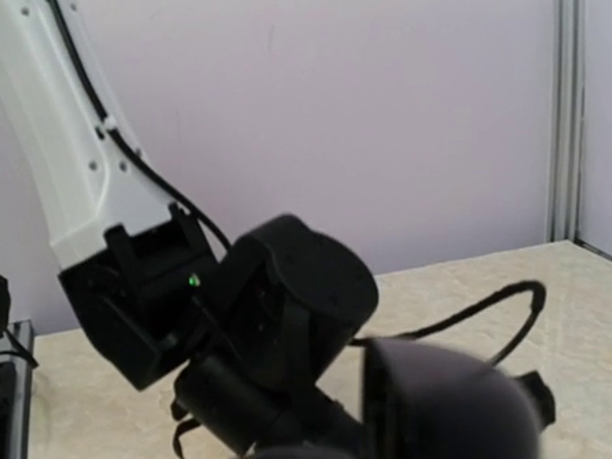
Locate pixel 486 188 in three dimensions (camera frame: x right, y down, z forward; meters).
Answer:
(0.247, -0.056, 0.947)

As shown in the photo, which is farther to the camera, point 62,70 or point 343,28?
point 343,28

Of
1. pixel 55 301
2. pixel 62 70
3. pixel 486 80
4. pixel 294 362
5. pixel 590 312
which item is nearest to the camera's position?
pixel 294 362

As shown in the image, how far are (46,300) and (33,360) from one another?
5.30 inches

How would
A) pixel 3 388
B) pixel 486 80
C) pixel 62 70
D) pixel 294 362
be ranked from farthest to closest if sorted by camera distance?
1. pixel 486 80
2. pixel 3 388
3. pixel 62 70
4. pixel 294 362

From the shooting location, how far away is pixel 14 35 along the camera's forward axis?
35.0 centimetres

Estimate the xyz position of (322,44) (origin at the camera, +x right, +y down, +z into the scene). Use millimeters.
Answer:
(20, -217, 813)

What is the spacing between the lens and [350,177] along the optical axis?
87.3cm

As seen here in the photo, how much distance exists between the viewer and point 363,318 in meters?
0.318

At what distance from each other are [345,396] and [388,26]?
45.9 cm

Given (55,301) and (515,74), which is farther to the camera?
(515,74)

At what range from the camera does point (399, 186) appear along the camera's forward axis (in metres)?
0.899

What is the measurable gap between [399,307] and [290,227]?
46.2 cm

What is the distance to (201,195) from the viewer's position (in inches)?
32.18

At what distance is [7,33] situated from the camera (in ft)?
1.154

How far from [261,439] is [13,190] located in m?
0.530

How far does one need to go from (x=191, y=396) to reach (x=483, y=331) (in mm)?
427

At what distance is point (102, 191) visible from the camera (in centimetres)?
35.6

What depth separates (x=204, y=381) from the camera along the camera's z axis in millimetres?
346

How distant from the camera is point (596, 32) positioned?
87.7cm

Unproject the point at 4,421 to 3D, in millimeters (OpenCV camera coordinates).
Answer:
(-260, 165, 562)

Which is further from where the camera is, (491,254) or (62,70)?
(491,254)

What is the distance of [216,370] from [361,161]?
55.9cm
